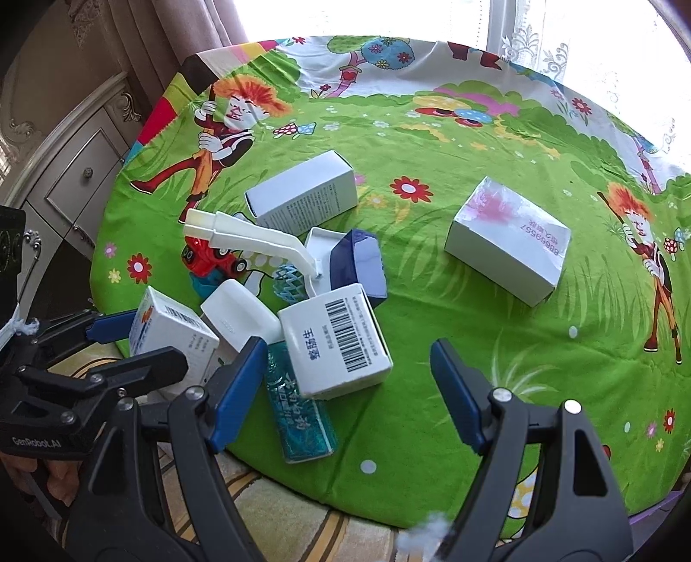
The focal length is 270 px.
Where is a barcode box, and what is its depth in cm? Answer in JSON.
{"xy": [337, 346], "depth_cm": 10.2}
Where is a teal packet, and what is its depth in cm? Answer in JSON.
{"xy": [299, 415], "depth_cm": 12.3}
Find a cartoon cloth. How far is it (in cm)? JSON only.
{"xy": [475, 302], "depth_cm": 17.4}
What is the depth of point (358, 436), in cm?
14.0
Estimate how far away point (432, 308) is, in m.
0.18
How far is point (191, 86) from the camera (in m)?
0.26
